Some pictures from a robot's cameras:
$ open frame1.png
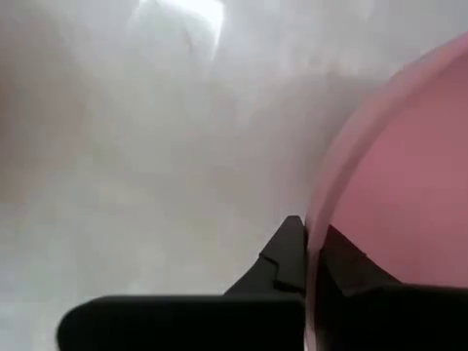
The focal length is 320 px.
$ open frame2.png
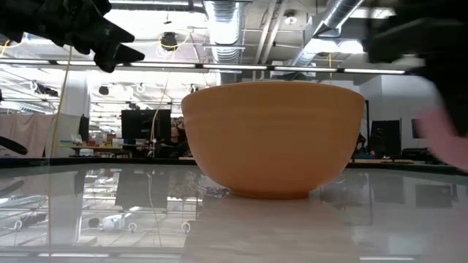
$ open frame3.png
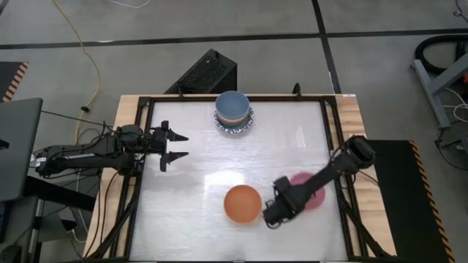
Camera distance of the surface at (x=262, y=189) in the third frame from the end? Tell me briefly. 16.3 centimetres from the camera.
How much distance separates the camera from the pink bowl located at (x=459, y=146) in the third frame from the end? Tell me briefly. About 10.8 centimetres.
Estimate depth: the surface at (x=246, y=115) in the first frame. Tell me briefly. 15.5 centimetres, roughly.
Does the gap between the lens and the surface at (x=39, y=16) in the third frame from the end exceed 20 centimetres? no
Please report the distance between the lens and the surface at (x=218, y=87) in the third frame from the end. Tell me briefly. Around 15.2 centimetres.
